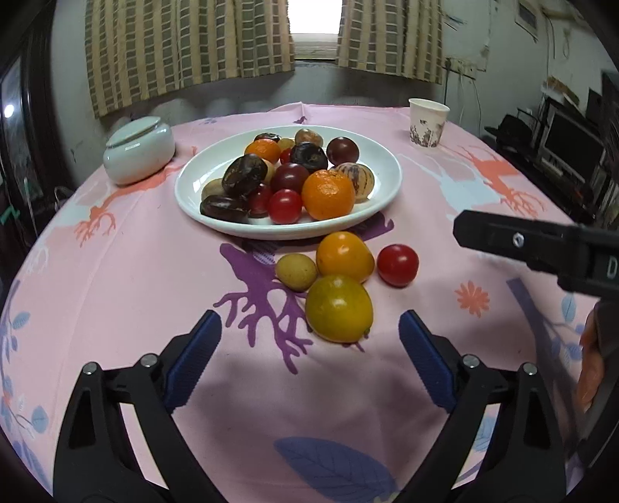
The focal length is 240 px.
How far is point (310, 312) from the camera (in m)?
0.13
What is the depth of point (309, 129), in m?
0.31
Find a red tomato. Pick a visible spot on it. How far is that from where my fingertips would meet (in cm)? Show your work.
Where the fingertips would meet: pixel (309, 307), depth ≈ 13.1 cm
Red tomato: pixel (397, 265), depth ≈ 16.0 cm
Ahead = object depth − fingertip depth = 16.0 − 13.1 = 2.9 cm
Right of the fingertips ≈ 6.3 cm
Down from the fingertips ≈ -2.1 cm
Straight-line distance = √(ahead² + right² + down²) = √(2.9² + 6.3² + (-2.1)²) = 7.2 cm
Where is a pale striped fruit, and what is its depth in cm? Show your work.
Pixel: (358, 179)
Edges: (346, 163), (369, 194)
Span in the image = √((369 − 346)² + (194 − 163)²) = 39 px
Actual span ≈ 3.7 cm
Depth = focal length × actual span / span in the image = 240 × 3.7 / 39 = 22.8 cm
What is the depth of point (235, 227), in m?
0.17
